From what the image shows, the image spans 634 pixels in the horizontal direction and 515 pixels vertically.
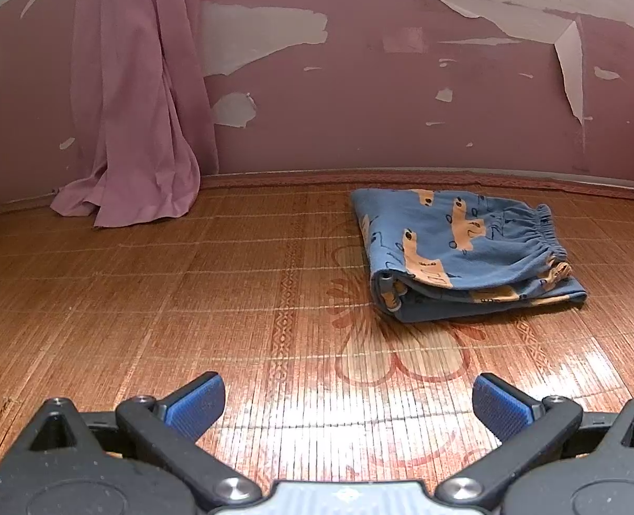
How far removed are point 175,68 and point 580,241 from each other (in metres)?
0.612

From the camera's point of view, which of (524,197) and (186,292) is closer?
(186,292)

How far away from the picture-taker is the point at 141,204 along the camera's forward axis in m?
0.495

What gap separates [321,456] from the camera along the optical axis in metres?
0.198

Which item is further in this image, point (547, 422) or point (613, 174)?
point (613, 174)

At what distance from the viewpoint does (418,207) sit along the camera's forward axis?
0.379 metres

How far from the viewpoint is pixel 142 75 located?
48.6 centimetres

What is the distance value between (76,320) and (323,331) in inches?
8.97

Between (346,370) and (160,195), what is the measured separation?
380mm

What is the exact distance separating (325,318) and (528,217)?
242 mm

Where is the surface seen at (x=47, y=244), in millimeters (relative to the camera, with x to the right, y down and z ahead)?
(-369, -23, 437)

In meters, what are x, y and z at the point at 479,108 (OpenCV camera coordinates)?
(0.267, -0.255, 0.577)

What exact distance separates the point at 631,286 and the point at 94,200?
71.3cm

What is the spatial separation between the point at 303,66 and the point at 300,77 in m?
0.020

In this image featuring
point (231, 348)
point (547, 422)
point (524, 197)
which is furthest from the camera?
point (524, 197)

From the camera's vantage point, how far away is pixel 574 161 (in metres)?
0.605

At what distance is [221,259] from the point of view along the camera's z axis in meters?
0.387

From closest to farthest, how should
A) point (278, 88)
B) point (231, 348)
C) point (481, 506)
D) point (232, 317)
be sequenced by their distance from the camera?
1. point (481, 506)
2. point (231, 348)
3. point (232, 317)
4. point (278, 88)

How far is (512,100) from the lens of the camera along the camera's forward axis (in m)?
0.566

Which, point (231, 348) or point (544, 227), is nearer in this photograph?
point (231, 348)

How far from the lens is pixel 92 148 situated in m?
0.592

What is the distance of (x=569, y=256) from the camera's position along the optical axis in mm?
379

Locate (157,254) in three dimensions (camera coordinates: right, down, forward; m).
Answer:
(-0.174, -0.005, 0.400)
